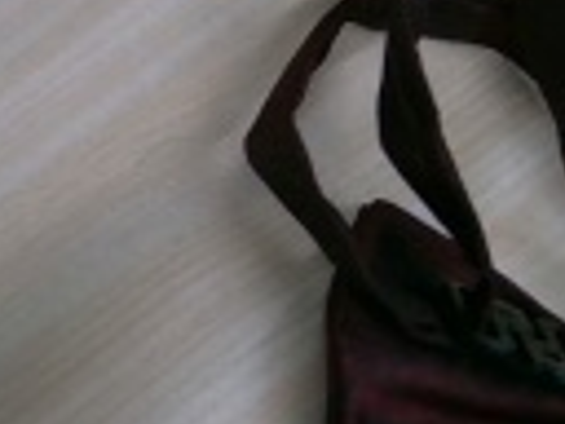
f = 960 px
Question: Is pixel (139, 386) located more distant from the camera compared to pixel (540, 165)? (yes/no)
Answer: No.

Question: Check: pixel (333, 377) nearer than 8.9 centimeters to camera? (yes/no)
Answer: No.

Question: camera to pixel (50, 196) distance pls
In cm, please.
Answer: About 16.0 centimeters.

